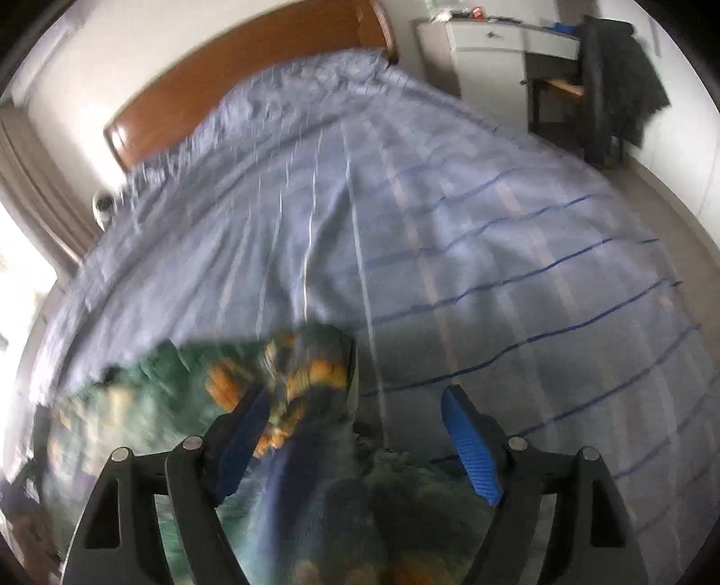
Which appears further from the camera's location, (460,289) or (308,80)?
(308,80)

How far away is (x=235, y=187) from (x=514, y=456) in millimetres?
542

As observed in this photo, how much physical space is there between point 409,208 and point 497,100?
56.40 inches

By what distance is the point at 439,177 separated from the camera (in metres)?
0.260

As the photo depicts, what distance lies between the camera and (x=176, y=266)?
13.97 inches

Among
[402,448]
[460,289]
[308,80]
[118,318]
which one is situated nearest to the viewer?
[402,448]

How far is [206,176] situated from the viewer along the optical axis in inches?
23.87

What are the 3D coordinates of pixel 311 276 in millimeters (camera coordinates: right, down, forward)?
(-37, -31, 242)

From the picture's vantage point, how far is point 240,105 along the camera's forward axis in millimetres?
891

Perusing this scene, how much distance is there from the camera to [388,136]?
15.15 inches

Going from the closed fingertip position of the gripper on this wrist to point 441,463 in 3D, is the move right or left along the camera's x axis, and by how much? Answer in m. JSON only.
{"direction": "right", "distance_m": 0.046}

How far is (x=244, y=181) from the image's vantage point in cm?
45.2

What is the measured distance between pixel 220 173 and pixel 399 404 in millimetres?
672

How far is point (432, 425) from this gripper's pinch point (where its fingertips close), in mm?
55

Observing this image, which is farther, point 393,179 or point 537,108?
point 537,108

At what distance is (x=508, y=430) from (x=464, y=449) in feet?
0.212

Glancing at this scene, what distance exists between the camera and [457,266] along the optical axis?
0.649 feet

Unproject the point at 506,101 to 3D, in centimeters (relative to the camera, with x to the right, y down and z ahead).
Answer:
(81.9, -112.2, 98.8)

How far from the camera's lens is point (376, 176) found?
302 millimetres

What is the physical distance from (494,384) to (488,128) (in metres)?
0.386

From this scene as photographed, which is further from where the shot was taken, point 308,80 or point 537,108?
point 537,108

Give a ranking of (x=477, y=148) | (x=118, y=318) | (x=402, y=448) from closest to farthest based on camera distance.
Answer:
1. (x=402, y=448)
2. (x=477, y=148)
3. (x=118, y=318)

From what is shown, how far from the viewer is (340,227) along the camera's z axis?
26.5 cm

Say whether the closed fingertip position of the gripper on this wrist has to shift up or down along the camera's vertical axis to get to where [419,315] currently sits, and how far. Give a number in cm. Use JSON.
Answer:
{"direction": "up", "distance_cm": 3.4}

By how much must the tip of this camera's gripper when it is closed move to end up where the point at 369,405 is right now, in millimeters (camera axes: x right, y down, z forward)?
(9, 21, 34)

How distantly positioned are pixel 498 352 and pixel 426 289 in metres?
0.070

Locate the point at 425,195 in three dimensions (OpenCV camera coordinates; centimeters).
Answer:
(7.1, -11.4, 25.1)
